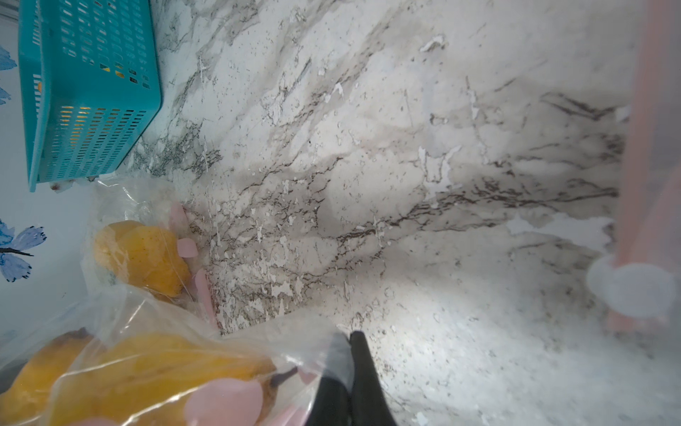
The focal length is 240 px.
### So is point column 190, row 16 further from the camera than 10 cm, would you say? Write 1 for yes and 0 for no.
1

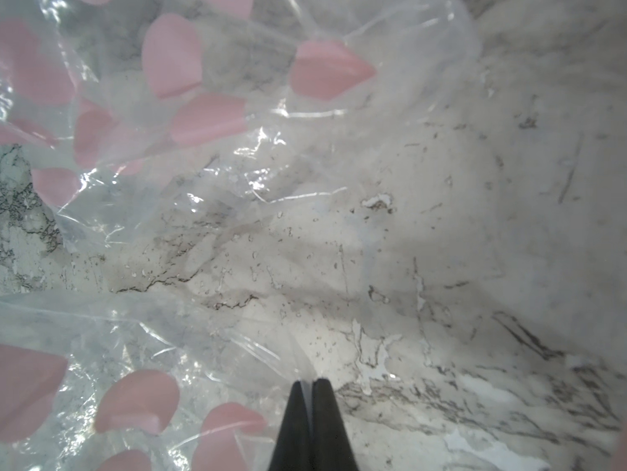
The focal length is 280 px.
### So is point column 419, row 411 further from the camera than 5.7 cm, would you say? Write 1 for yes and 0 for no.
1

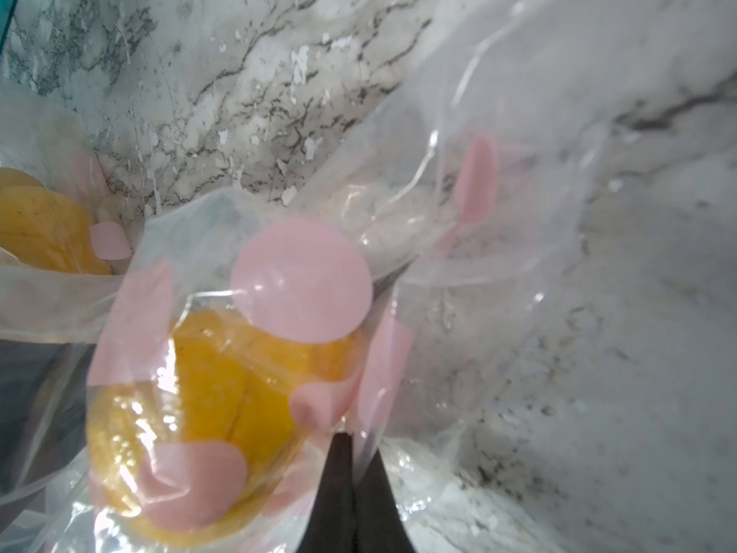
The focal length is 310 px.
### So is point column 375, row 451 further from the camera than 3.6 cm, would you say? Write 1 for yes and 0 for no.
1

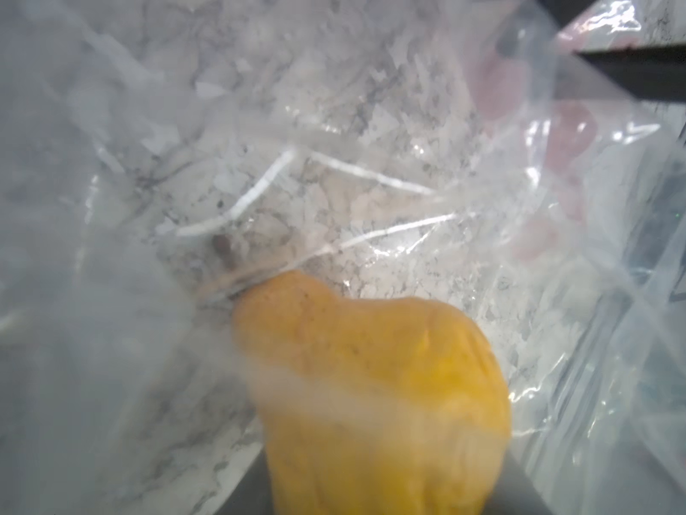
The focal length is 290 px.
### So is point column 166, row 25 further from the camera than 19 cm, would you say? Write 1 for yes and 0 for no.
0

